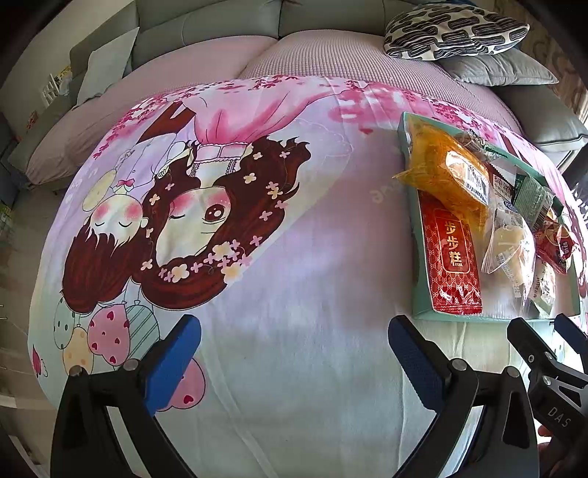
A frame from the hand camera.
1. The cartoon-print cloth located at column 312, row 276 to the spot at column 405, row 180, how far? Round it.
10 centimeters.
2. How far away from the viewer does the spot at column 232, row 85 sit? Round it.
30 centimeters.
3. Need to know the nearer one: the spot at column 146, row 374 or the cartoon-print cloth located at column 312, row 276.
The spot at column 146, row 374.
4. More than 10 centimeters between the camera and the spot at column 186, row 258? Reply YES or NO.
YES.
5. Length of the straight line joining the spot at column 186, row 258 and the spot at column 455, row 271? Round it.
22 centimeters.
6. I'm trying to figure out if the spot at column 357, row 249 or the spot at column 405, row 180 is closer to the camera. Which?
The spot at column 405, row 180.
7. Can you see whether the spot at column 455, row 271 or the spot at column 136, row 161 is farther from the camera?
The spot at column 136, row 161.
